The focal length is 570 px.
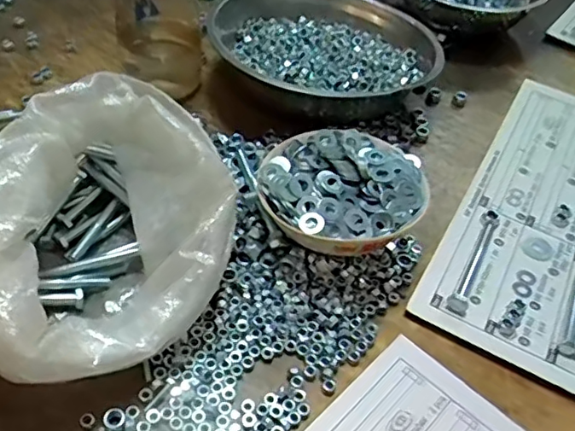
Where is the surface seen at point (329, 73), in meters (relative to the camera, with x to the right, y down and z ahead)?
(0.046, -0.157, 0.651)

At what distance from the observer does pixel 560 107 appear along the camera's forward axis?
0.710 metres

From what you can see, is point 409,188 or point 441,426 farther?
point 409,188

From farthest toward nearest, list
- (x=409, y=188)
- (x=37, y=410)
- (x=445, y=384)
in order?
(x=409, y=188)
(x=445, y=384)
(x=37, y=410)

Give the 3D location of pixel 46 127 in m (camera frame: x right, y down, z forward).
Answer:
(-0.179, -0.065, 0.418)

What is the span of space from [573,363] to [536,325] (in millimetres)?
39

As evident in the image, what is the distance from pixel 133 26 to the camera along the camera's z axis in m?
0.619

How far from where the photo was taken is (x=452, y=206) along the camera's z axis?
0.590 metres

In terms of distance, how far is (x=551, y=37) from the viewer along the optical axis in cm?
84.7

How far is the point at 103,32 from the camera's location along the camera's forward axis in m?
0.722

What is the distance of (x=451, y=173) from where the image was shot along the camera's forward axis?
2.032 ft

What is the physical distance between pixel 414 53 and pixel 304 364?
42.5 cm

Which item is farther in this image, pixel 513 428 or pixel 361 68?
pixel 361 68

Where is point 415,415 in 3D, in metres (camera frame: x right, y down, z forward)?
(0.093, 0.146, 0.418)

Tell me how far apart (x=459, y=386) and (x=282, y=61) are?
40.2cm

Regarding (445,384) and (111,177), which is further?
(111,177)

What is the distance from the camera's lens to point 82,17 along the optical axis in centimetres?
74.5

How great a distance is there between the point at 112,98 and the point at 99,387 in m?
0.219

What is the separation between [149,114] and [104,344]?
18.4cm

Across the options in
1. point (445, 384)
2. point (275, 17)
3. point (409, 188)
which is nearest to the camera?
point (445, 384)

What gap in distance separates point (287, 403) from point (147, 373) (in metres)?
0.106

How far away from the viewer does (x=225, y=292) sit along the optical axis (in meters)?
0.469

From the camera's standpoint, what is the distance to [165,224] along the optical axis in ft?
1.452
